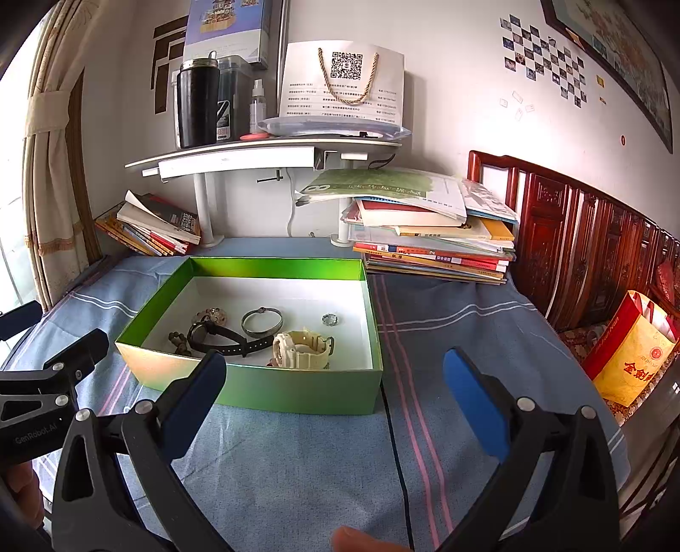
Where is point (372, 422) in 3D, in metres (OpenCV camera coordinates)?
(0.036, 0.144, 0.228)

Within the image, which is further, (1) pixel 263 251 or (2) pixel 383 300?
(1) pixel 263 251

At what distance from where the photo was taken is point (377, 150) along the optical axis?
335mm

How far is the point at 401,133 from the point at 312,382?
360 millimetres

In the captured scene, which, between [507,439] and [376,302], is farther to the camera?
[376,302]

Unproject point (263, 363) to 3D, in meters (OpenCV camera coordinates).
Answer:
(-0.087, 0.104, 0.293)

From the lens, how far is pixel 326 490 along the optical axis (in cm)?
16.6

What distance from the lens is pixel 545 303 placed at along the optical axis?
0.736 metres

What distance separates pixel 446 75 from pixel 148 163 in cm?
67.7

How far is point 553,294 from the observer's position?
0.721 meters

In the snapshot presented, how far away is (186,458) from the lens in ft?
0.568

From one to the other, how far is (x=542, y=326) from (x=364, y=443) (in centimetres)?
36.2

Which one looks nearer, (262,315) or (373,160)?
(262,315)

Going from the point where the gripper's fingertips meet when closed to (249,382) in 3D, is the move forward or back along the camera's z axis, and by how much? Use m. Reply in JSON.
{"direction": "forward", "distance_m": 0.079}

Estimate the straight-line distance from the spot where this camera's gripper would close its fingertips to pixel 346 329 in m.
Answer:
0.224

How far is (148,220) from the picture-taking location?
1.529 ft

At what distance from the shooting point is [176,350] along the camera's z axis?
0.932 feet

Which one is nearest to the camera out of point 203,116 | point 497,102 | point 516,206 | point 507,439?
point 507,439

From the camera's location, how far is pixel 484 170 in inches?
23.08

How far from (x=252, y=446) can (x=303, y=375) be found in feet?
0.311

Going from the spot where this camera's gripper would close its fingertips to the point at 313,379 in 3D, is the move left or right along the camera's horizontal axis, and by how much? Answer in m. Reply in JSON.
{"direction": "left", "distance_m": 0.020}

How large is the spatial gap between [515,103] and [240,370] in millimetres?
862

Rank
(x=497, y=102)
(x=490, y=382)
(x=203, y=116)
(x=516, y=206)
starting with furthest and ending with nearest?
(x=516, y=206) > (x=497, y=102) > (x=203, y=116) > (x=490, y=382)

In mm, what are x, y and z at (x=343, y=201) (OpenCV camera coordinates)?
(16, -165, 560)

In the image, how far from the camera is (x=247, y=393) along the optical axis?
21.8 cm

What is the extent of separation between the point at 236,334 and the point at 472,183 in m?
0.536

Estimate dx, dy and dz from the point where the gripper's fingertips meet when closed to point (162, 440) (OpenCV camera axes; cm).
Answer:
(-5.2, 1.2, -7.7)
